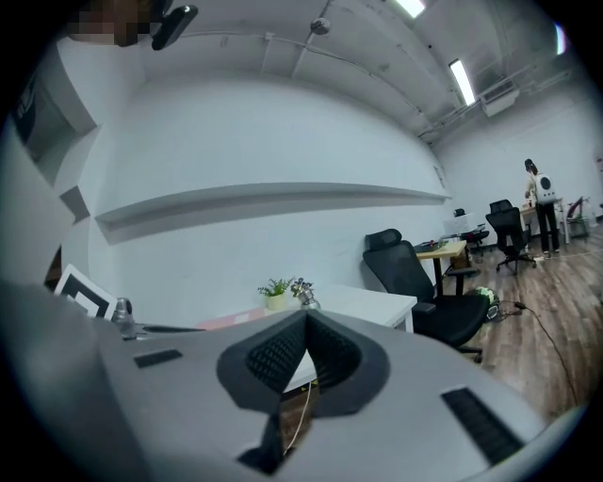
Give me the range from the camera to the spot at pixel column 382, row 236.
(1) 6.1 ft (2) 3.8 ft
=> 2
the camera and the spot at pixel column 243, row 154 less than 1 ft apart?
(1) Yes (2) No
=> 2
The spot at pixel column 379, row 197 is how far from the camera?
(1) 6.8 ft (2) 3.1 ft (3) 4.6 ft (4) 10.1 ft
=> 3
